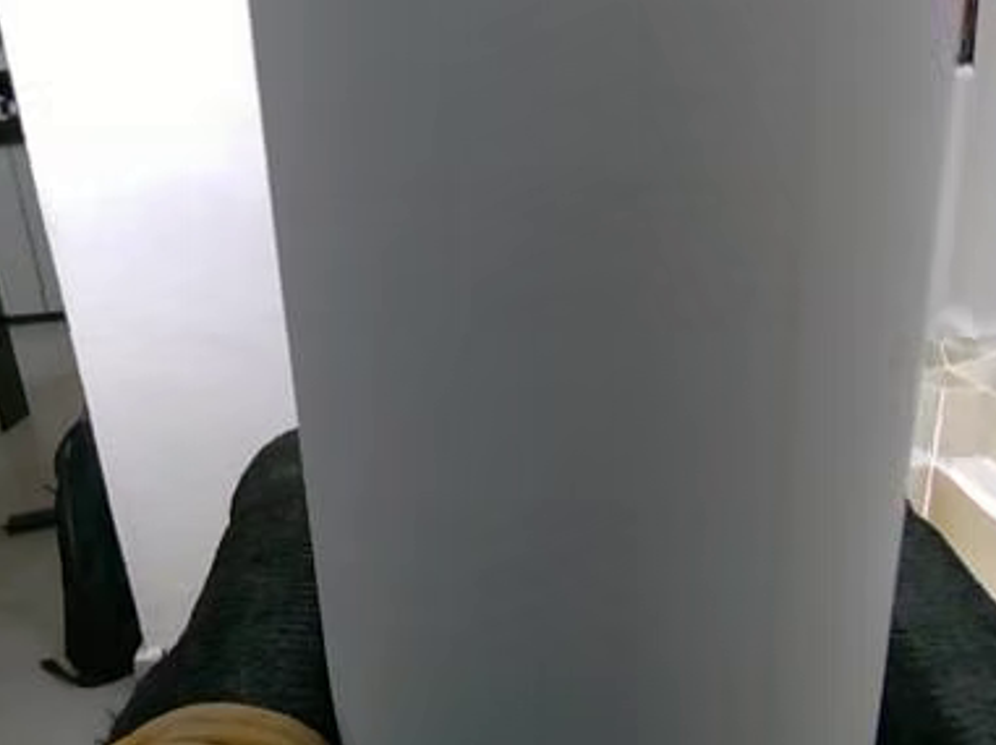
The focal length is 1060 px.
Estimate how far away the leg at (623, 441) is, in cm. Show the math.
Real span ≈ 3.4 cm
Edges: (304, 441), (911, 441)
Apparent span = 911 − 304 = 607 px
Depth = focal length × real span / apparent span = 1060 × 3.4 / 607 = 5.9 cm
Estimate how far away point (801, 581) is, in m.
0.056
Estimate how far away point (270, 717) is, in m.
0.061
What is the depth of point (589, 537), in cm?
5.4
